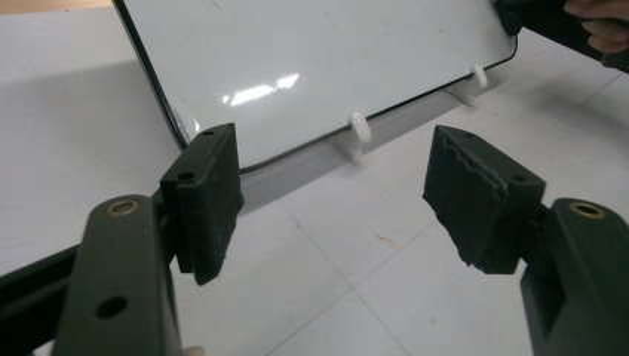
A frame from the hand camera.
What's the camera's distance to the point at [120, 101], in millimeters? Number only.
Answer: 251
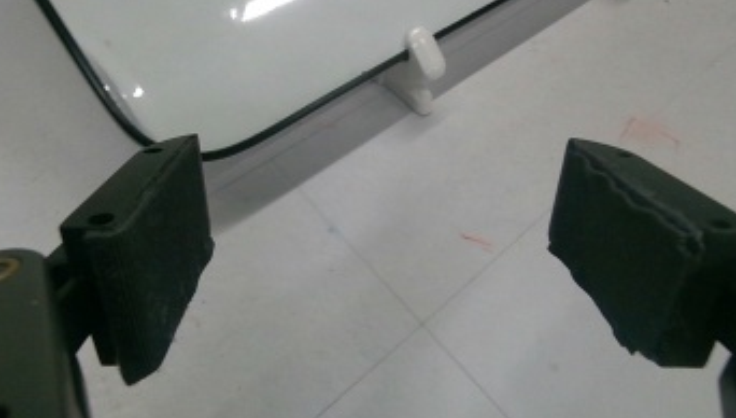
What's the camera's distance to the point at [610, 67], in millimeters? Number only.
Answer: 250
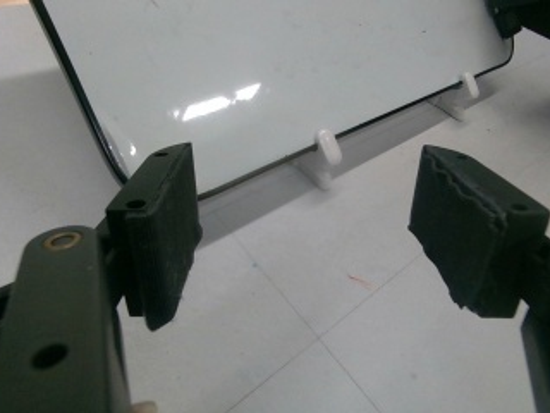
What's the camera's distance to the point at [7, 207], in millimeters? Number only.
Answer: 201
